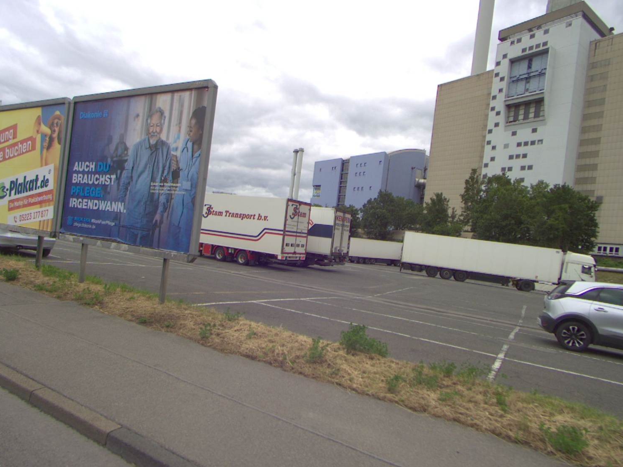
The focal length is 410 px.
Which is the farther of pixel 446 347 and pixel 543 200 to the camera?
pixel 543 200

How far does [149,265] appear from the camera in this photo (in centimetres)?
1647

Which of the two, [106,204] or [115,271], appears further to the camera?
[115,271]

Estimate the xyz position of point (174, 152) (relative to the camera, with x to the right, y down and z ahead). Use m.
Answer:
(-2.24, -1.28, 6.71)

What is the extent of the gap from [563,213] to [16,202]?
70337 mm

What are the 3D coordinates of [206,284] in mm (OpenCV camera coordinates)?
(-3201, 1510, 12431)

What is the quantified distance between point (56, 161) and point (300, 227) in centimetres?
1662

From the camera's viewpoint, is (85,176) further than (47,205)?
No

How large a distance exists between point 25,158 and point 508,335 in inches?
479

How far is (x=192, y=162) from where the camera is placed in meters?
6.48

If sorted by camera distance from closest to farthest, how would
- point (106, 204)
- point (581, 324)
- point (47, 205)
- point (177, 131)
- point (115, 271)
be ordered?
point (177, 131) < point (106, 204) < point (47, 205) < point (581, 324) < point (115, 271)

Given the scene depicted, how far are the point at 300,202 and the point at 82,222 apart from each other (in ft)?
54.5

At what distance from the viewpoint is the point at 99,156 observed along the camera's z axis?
762 cm

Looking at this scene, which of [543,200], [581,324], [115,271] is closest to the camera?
[581,324]

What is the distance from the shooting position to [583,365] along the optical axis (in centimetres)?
791

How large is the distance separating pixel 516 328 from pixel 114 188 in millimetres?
12277

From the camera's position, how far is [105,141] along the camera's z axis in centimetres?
758

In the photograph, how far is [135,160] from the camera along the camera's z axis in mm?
7124

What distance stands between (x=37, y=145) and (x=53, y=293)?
3597 millimetres

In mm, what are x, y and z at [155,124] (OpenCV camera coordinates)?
(-2665, -1781, 6984)

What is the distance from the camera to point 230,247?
2488 centimetres

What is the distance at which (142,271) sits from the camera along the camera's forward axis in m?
13.4

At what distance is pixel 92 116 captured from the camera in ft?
25.7
